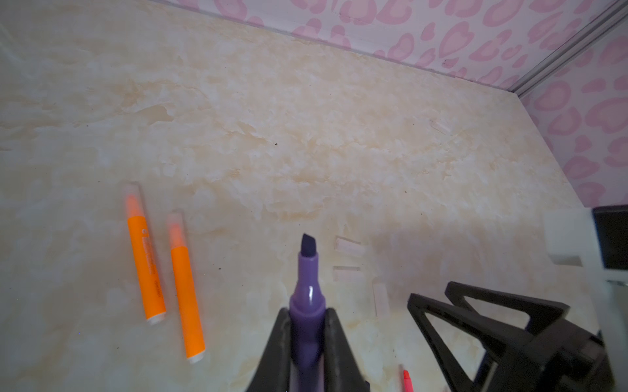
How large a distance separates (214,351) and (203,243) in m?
0.10

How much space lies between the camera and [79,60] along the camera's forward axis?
0.28 metres

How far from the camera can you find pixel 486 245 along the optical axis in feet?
1.17

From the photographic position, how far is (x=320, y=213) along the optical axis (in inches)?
11.64

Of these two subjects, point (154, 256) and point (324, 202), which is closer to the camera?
point (154, 256)

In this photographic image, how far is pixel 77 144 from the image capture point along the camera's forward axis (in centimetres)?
24.5

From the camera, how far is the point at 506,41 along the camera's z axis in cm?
52.5

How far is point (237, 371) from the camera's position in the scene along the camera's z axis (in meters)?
0.21

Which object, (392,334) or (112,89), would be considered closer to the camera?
(392,334)

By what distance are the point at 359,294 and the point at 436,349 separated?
0.11 m

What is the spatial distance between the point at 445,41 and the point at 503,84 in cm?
27.5

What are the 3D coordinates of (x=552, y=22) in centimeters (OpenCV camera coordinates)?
(55.6, -36.7, 49.6)

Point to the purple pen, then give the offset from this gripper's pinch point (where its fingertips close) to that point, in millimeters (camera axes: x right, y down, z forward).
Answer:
[307,271], offset (0, -24, -15)

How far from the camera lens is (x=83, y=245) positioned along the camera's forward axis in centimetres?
21.1

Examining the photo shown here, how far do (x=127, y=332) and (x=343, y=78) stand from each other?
46.0cm

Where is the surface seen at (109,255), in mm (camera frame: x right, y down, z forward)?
(-192, 56, 213)

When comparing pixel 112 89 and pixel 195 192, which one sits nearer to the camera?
pixel 195 192

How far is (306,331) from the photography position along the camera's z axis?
0.08m
